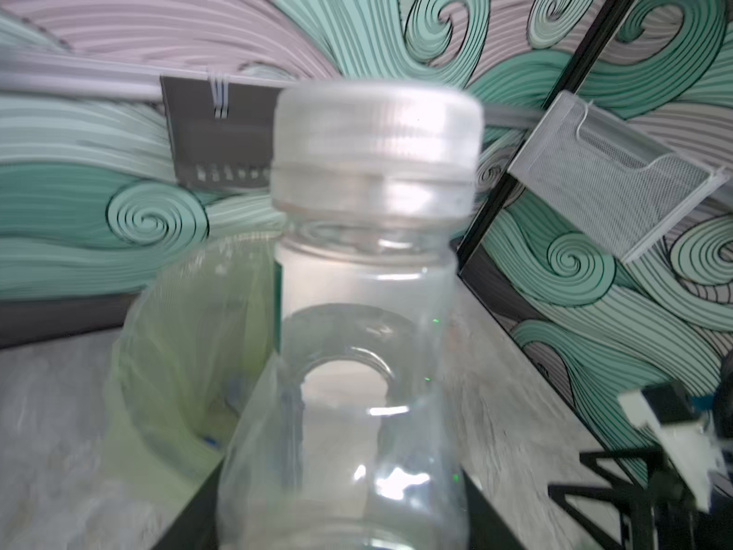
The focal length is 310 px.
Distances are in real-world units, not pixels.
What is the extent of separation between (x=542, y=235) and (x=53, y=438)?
0.965 m

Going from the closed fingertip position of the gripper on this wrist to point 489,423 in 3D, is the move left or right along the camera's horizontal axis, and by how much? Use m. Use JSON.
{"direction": "right", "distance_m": 0.237}

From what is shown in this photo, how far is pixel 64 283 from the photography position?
1.447 feet

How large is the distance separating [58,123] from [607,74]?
86.5cm

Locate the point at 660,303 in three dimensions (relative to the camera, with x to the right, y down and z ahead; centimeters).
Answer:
(52.0, 4.8, 61.4)

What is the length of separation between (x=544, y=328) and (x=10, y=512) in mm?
982

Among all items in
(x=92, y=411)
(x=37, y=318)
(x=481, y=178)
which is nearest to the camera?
(x=92, y=411)

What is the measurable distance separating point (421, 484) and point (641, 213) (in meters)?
0.654

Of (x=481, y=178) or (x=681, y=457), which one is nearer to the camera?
(x=681, y=457)

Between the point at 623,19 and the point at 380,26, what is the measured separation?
459mm

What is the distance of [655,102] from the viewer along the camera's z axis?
579 millimetres

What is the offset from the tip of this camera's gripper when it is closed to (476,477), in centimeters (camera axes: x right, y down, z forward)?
(18.9, 25.9, 43.0)

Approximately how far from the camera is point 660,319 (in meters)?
0.617

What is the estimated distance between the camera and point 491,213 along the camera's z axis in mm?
844

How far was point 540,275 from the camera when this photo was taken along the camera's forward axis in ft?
2.568

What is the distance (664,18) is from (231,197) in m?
0.744

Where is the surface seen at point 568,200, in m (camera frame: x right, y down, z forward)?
(0.374, -0.130, 0.631)

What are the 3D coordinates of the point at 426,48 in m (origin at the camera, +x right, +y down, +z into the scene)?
(0.088, -0.321, 0.493)

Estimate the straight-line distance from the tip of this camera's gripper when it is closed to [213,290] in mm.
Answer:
288

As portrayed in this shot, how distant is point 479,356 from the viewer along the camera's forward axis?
71.1 cm

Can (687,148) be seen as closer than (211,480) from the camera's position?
No

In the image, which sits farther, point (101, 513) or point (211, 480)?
point (101, 513)

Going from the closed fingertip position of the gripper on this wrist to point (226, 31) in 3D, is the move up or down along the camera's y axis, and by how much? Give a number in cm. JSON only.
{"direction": "up", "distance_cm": 32.1}

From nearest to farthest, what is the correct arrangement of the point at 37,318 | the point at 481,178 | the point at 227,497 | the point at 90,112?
the point at 227,497 < the point at 90,112 < the point at 37,318 < the point at 481,178

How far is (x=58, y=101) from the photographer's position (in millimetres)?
316

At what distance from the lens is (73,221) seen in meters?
0.396

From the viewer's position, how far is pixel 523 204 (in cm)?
79.4
